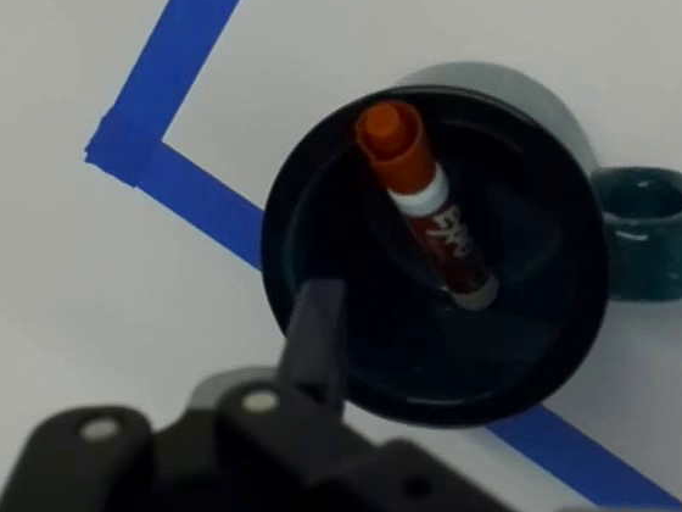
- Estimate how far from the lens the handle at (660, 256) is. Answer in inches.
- Estimated at 9.9 in.
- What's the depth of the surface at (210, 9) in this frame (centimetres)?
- I'd say 35.0 cm.
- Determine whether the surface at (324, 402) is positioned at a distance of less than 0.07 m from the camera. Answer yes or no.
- no
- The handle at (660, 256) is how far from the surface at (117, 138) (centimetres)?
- About 23.1 cm apart.
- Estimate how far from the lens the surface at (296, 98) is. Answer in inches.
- About 13.9 in.
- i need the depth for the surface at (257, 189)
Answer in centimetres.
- 37.0 cm, roughly.
